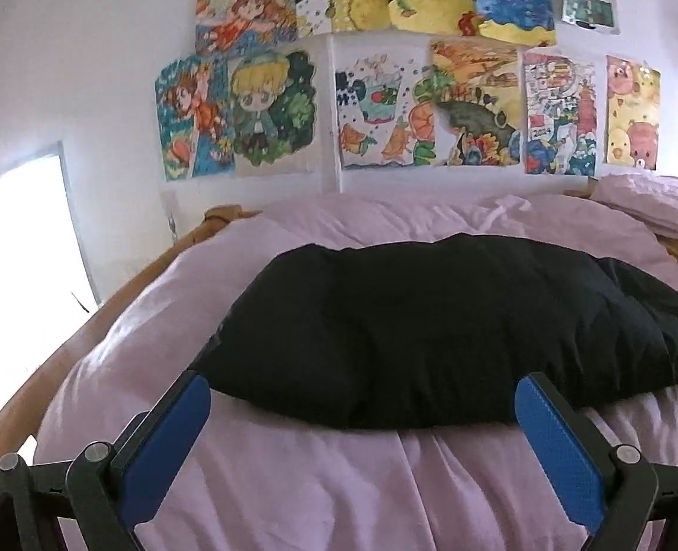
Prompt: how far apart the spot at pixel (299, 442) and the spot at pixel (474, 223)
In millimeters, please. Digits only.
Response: 686

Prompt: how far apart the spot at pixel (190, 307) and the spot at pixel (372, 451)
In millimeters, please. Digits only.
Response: 303

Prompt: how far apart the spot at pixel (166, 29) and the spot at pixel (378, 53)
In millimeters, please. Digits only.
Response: 644

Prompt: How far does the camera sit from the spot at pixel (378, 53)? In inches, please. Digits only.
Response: 33

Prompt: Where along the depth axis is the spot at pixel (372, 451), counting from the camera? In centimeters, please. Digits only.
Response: 27

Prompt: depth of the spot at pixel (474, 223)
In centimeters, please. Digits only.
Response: 80

